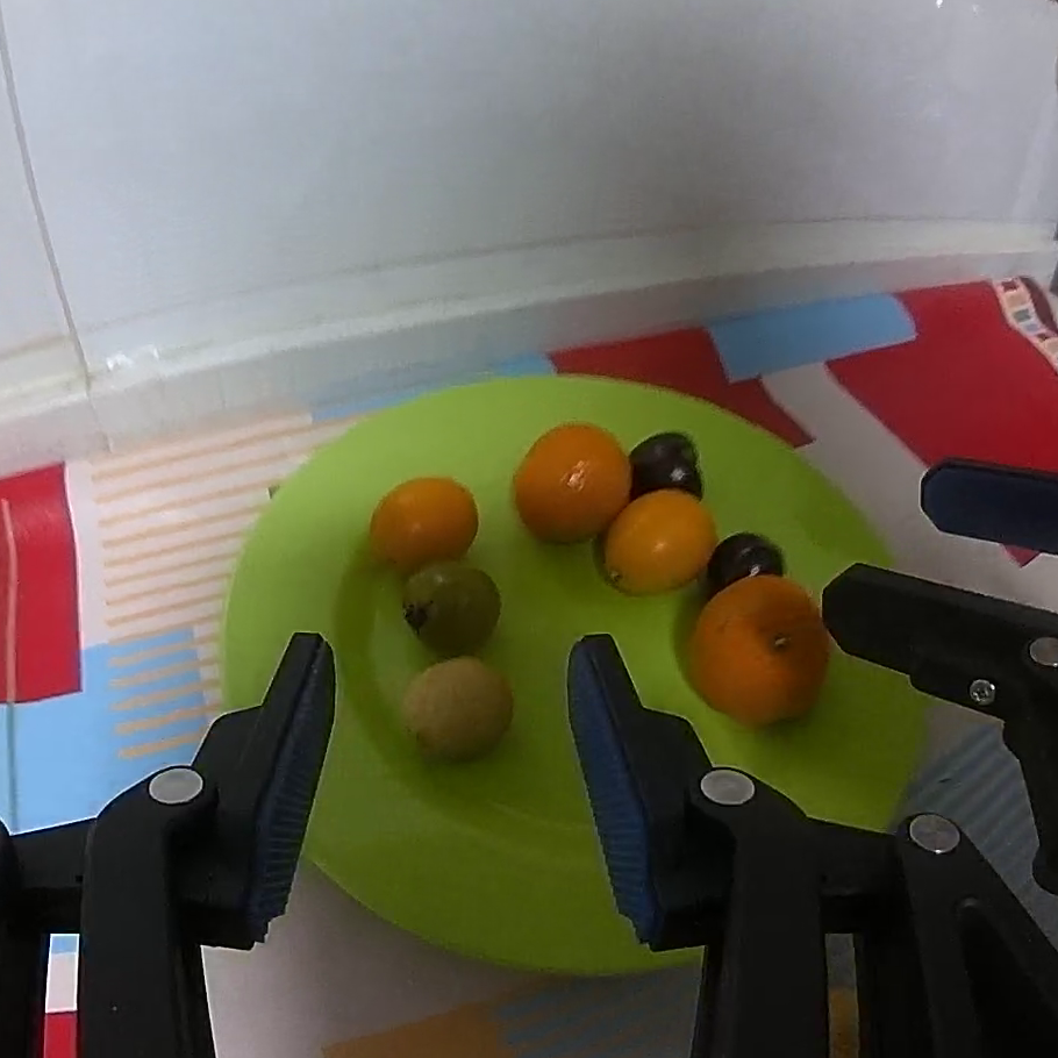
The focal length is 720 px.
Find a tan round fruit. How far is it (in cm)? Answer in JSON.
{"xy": [457, 707], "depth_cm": 17.4}
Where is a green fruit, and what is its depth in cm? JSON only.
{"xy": [451, 608], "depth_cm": 19.7}
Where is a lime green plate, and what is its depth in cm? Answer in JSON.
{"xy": [519, 846], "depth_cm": 15.9}
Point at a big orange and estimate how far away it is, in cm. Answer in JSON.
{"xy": [763, 649], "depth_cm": 17.0}
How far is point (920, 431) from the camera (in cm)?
29.6
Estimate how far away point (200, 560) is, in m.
0.236
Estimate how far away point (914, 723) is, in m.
0.167
